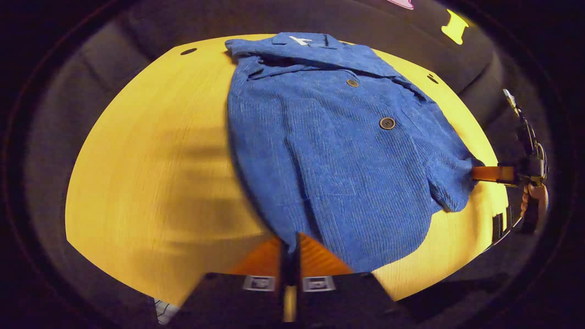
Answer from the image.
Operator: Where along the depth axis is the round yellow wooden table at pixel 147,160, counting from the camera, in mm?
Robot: 180 mm
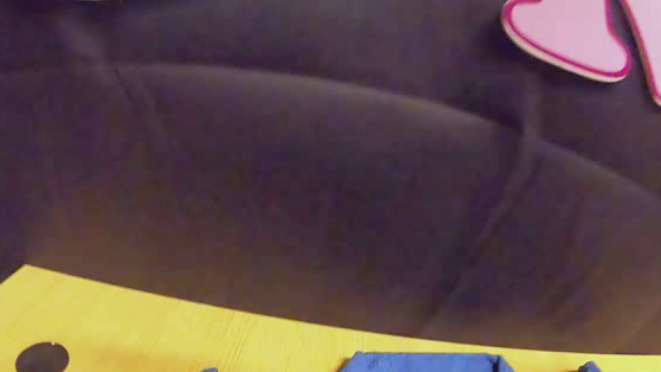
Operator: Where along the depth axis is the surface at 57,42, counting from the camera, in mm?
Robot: 222 mm
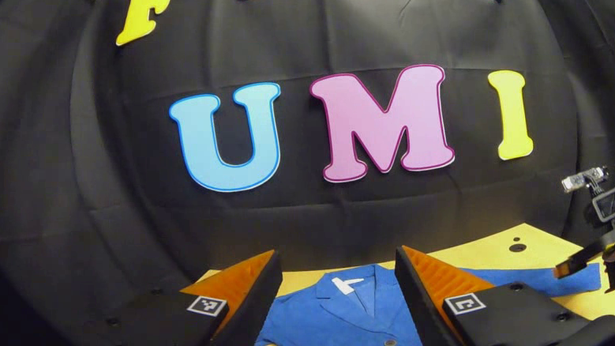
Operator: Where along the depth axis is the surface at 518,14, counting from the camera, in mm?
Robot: 433 mm
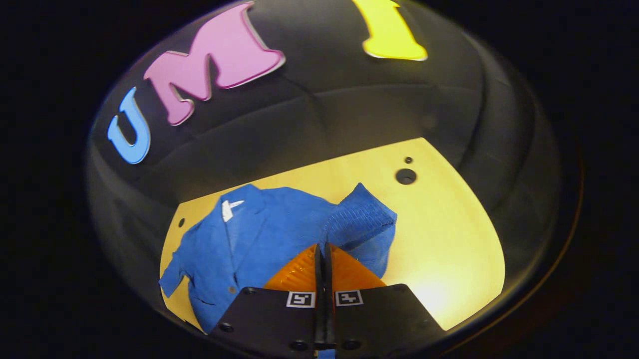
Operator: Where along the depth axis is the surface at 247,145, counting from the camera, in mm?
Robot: 391 mm
